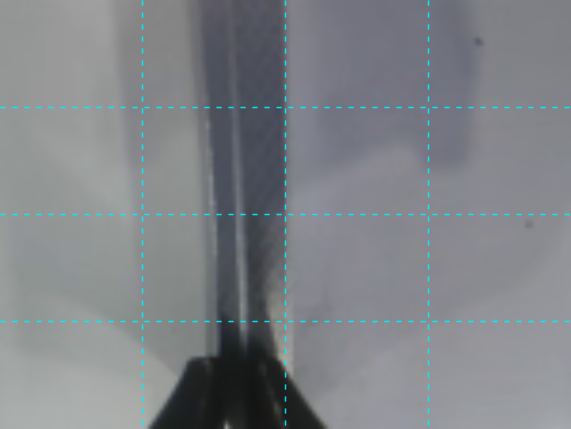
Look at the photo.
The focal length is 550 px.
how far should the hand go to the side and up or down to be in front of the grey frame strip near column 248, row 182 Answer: 0.1 inches to the right, 1.9 inches up.
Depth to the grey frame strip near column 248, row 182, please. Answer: 4.5 inches.
